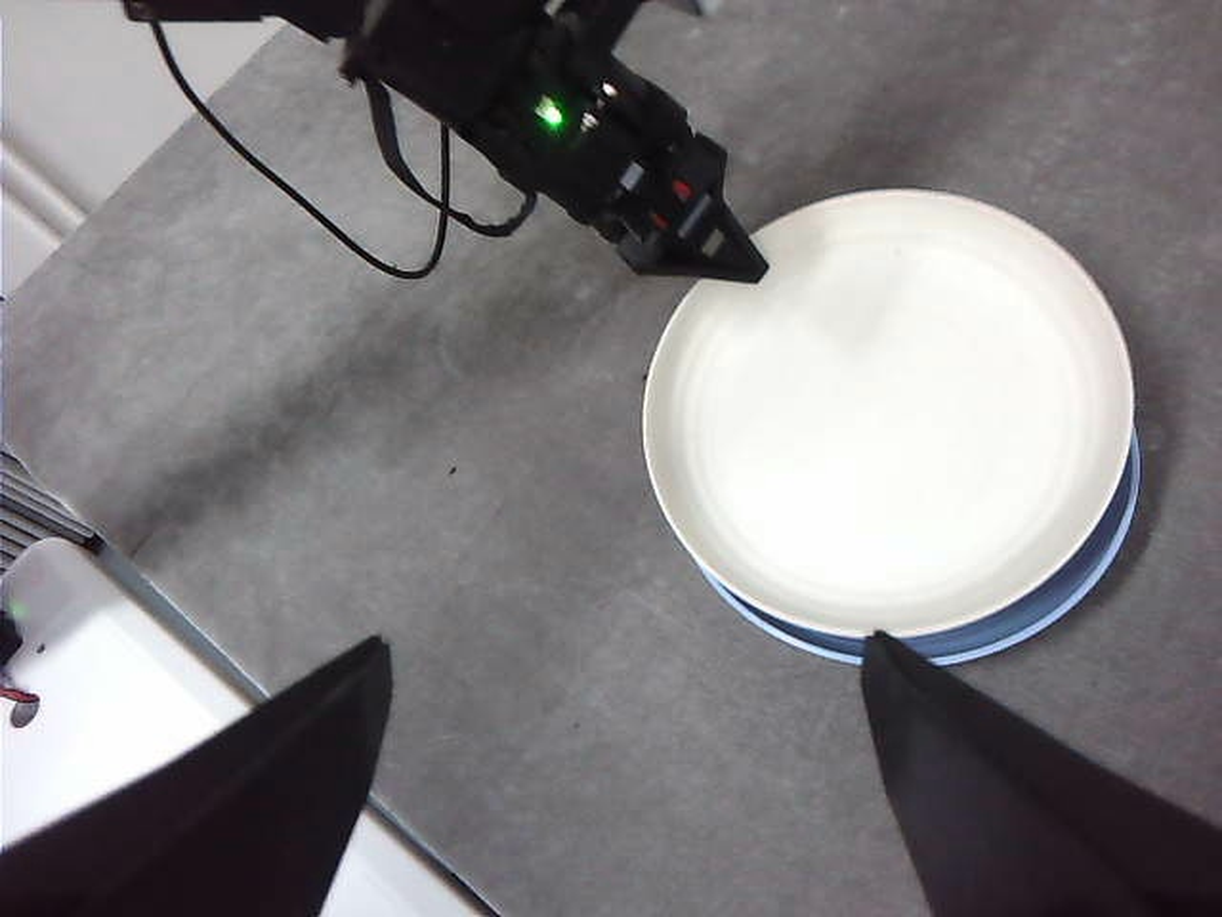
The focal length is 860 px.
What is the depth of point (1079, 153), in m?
0.466
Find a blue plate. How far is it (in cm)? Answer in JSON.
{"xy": [990, 635], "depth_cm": 34.6}
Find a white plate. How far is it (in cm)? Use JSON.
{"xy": [888, 428], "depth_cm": 39.5}
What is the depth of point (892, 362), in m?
0.405
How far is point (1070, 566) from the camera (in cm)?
34.7
